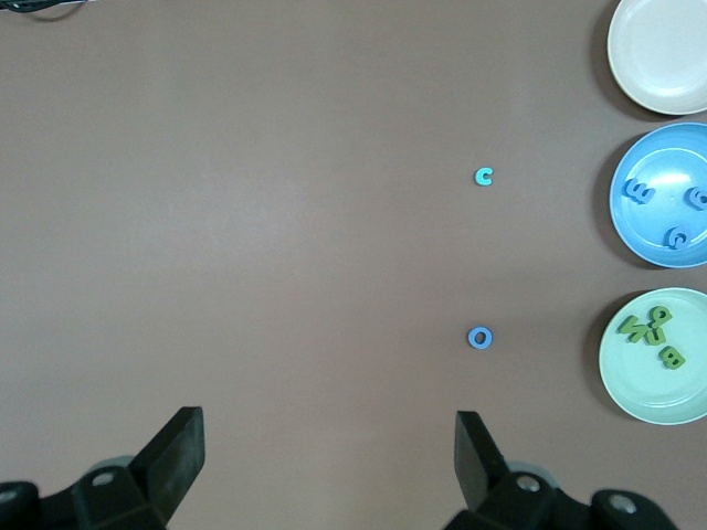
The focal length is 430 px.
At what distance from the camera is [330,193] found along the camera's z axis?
628 millimetres

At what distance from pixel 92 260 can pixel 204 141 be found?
0.251 m

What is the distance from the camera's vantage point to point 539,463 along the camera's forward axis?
2.122ft

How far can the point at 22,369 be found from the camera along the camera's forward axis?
668mm

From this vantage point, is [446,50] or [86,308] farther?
[86,308]

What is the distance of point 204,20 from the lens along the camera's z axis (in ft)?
2.019

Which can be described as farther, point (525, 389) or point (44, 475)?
point (44, 475)

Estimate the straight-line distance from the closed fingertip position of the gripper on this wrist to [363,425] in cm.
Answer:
52.0

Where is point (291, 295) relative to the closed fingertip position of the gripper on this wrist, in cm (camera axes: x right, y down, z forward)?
(-8.8, -2.4, 47.8)

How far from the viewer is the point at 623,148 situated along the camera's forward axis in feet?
1.991

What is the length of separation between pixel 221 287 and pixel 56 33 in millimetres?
444

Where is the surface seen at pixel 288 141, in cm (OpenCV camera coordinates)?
(-9.9, -18.7, 62.4)

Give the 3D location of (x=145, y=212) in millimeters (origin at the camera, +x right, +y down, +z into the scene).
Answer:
(-318, -86, 640)

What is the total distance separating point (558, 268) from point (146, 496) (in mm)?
622

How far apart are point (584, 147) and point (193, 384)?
2.229 ft

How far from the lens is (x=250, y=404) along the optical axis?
65.8cm

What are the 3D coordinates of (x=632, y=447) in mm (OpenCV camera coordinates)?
(415, 268, 639)

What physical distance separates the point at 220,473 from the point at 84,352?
28.4 cm

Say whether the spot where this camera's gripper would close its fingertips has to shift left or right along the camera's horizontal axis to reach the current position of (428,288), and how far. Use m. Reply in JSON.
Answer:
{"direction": "right", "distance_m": 0.115}

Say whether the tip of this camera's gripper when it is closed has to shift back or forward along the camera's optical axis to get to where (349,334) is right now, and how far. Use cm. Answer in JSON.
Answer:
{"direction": "forward", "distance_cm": 47.9}

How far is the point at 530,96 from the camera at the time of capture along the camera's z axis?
60.6 cm

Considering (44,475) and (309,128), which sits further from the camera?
(44,475)

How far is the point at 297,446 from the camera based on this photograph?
66.0 cm

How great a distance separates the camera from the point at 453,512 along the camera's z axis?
659 mm

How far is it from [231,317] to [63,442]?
0.344 metres
